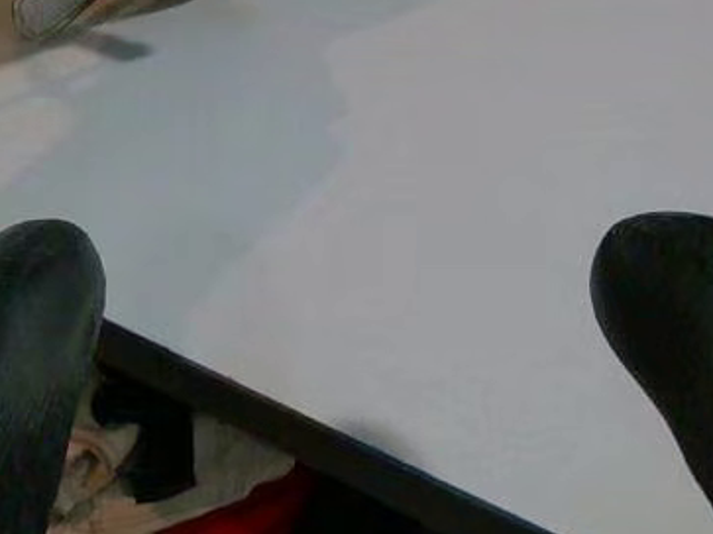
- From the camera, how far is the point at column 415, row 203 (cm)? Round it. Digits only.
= 21
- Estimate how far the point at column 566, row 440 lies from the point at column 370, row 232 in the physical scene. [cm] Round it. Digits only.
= 7
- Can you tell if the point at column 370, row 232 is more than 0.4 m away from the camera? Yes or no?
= no
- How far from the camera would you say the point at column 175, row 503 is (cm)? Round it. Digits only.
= 68
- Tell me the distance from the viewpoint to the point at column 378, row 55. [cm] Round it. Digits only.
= 27
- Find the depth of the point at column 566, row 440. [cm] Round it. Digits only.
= 16
